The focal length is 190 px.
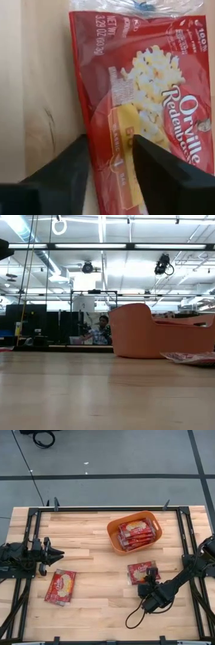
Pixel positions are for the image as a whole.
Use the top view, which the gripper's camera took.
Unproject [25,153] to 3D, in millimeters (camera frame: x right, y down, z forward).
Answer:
(-38, 21, 86)

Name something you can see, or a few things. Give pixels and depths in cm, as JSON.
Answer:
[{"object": "bag", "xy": [155, 95], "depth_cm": 11.1}]

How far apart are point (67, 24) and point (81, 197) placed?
0.079m

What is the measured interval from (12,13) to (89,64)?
0.039 m

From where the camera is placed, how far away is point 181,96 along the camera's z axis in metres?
0.119

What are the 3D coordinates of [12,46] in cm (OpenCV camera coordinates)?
(-4.0, -2.6, 7.9)

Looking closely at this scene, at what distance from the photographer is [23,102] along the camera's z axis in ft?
0.274

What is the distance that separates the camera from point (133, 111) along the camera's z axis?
104mm

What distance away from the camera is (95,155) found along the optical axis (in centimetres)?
9.6

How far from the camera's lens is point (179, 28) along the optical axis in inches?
4.72

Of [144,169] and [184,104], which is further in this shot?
[184,104]

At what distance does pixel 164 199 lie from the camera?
7.1 cm

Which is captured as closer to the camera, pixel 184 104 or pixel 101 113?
pixel 101 113

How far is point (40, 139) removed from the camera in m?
0.090

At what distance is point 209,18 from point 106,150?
14.8 centimetres

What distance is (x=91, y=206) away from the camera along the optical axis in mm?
110

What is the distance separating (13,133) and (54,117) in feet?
0.064

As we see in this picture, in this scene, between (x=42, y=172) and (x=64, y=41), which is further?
(x=64, y=41)
